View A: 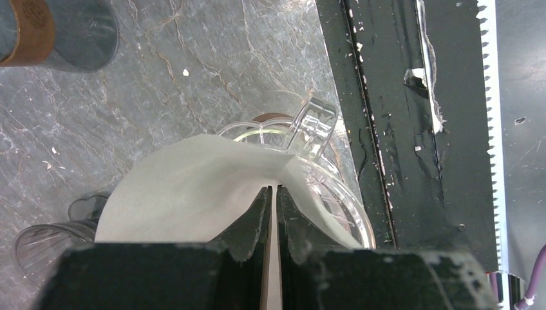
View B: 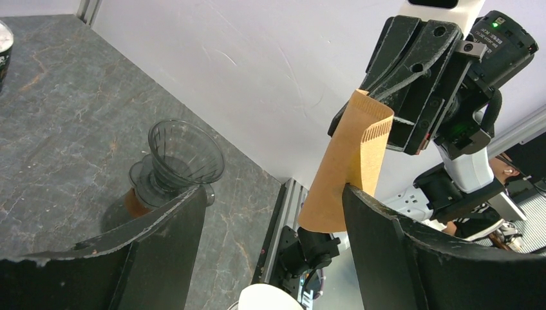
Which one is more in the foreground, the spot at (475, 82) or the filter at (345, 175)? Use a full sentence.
Comparing the spot at (475, 82) with the filter at (345, 175), the nearer to the camera is the filter at (345, 175).
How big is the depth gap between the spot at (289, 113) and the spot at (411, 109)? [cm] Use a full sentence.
From the camera, the spot at (289, 113) is more distant than the spot at (411, 109) by 55.4 centimetres.
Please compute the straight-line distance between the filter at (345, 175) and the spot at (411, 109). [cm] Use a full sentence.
The spot at (411, 109) lies at a distance from the filter at (345, 175) of about 11.1 centimetres.
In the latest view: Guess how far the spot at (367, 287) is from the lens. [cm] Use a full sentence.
The range from the camera to the spot at (367, 287) is 10.9 centimetres.
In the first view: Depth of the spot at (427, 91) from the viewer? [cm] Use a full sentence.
The camera depth at the spot at (427, 91) is 28.5 centimetres.
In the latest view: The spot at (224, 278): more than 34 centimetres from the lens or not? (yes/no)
yes
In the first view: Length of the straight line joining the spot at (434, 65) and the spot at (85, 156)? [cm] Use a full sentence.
The Euclidean distance from the spot at (434, 65) to the spot at (85, 156) measures 41.3 centimetres.
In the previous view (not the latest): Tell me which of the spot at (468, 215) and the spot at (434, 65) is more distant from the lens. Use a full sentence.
Between the spot at (468, 215) and the spot at (434, 65), the greater distance from the camera belongs to the spot at (468, 215).
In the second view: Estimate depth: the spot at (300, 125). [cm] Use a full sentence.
Seen from the camera, the spot at (300, 125) lies at a depth of 78.7 centimetres.
